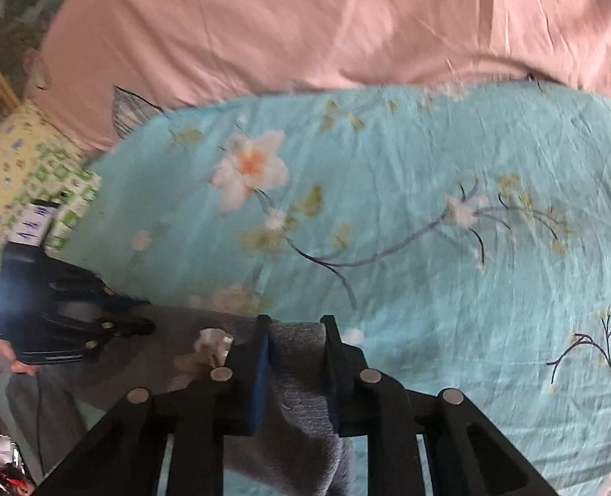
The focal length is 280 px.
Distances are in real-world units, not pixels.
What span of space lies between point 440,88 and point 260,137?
0.213 meters

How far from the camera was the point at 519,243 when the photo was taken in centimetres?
13.3

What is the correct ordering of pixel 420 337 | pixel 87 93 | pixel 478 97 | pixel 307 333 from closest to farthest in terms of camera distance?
pixel 307 333 → pixel 420 337 → pixel 478 97 → pixel 87 93

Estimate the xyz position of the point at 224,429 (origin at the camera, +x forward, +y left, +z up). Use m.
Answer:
(0.063, 0.022, -0.051)

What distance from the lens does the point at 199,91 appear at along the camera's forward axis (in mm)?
340

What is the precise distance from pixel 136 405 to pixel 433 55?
1.163 feet

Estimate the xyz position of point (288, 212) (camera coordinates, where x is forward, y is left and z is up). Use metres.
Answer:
(0.236, 0.015, 0.030)

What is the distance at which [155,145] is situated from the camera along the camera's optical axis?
1.292ft

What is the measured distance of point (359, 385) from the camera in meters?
0.075

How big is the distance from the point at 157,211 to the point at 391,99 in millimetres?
327

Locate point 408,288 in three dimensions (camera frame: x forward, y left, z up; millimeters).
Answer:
(153, -61, -24)

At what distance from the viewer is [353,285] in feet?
0.564

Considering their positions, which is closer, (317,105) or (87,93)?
(317,105)

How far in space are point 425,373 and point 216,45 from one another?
0.400m

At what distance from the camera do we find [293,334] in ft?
0.371

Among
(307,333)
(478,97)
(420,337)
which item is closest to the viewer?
(307,333)

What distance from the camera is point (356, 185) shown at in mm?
216

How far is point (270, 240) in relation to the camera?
9.06 inches

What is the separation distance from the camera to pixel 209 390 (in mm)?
69

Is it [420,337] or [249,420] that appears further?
[420,337]

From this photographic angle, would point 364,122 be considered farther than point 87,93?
No

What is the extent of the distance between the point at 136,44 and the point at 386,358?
0.484m

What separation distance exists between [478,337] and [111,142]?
70.8 centimetres
